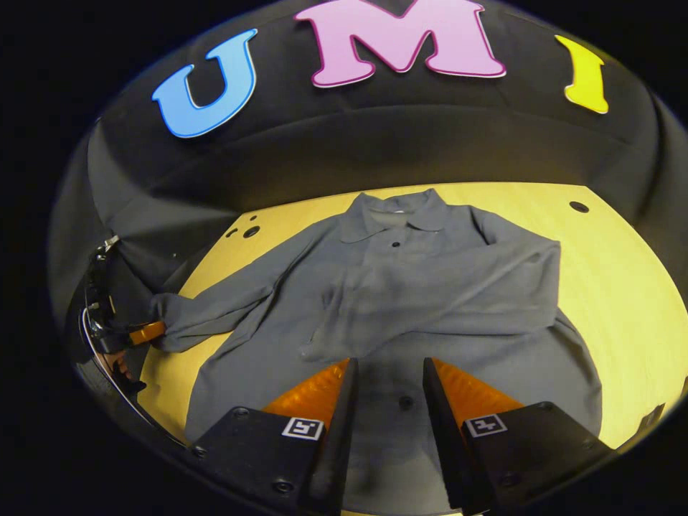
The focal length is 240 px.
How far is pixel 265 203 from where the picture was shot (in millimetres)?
665

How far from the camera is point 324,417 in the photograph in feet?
0.245

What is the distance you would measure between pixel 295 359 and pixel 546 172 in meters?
0.736

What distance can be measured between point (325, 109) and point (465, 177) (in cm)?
38.5

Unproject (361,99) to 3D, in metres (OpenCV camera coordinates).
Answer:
(0.016, -0.354, 0.349)

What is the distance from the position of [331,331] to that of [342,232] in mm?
255

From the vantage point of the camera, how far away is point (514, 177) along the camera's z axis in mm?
445

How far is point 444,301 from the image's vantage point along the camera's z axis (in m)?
0.248

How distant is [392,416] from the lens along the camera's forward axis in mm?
180

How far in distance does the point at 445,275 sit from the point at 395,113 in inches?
14.66

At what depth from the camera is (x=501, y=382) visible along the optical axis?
0.167 m

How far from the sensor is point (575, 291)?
0.662ft

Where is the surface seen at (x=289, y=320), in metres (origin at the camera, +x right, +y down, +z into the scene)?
(-0.084, 0.104, 0.327)

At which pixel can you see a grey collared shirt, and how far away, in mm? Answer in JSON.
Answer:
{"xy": [425, 288], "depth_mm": 283}

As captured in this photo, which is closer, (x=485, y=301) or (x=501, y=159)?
(x=485, y=301)

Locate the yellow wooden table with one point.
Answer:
(625, 288)

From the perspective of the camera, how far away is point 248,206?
67.9 centimetres

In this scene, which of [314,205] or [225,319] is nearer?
[225,319]

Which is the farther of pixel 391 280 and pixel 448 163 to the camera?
pixel 448 163
